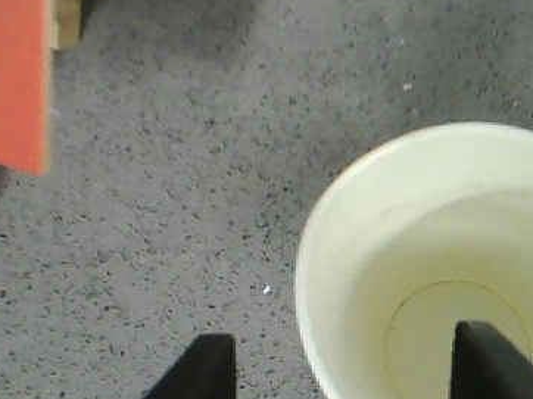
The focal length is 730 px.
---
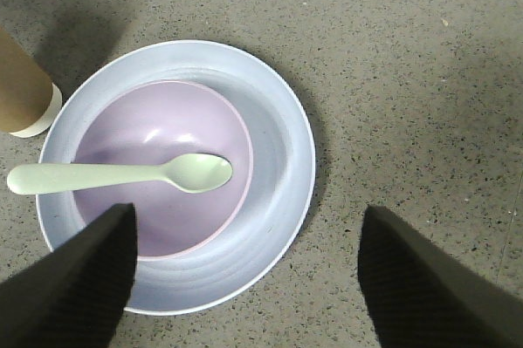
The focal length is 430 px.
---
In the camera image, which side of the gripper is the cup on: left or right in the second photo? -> left
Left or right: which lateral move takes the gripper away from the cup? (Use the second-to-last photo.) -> left
